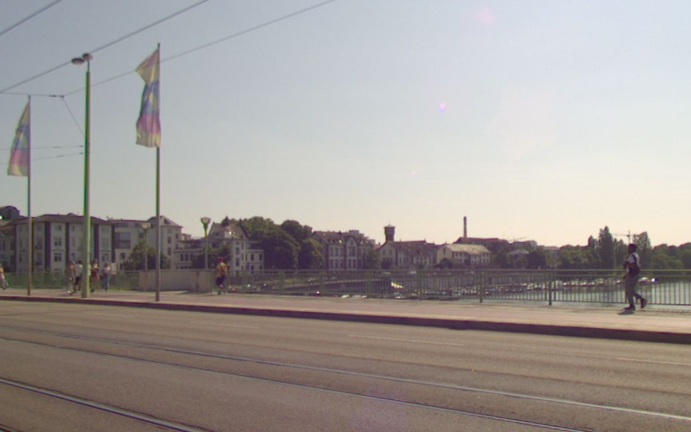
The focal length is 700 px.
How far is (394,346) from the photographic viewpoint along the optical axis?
12.8 metres

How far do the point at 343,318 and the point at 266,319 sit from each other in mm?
2750

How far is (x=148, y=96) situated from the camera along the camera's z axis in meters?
27.8

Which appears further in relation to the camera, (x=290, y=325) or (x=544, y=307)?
(x=544, y=307)

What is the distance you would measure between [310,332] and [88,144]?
65.6 feet

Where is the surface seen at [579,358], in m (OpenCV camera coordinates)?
(3.66, 2.17, 10.73)

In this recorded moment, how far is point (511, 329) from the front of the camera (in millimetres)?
15882

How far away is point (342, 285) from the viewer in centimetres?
2696

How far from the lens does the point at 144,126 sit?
27619 mm

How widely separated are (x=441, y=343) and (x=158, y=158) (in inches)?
696

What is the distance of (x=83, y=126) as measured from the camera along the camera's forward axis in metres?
32.3

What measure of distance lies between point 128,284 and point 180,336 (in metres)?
24.5

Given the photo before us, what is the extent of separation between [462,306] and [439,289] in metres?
1.86

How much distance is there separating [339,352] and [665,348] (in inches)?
237

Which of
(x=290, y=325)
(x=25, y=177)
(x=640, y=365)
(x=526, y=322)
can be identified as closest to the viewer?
(x=640, y=365)

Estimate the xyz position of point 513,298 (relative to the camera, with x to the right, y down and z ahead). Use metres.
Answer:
(5.25, 2.49, 21.50)

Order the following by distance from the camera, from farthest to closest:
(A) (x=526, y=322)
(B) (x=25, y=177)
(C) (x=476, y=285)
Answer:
(B) (x=25, y=177), (C) (x=476, y=285), (A) (x=526, y=322)

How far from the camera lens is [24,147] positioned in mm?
36325

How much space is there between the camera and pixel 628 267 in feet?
60.7

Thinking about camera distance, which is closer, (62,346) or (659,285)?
(62,346)

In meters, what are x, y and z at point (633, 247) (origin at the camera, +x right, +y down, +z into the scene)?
(7.72, 0.81, 18.44)

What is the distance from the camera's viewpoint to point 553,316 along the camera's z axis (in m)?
17.4

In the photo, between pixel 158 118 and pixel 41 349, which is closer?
pixel 41 349
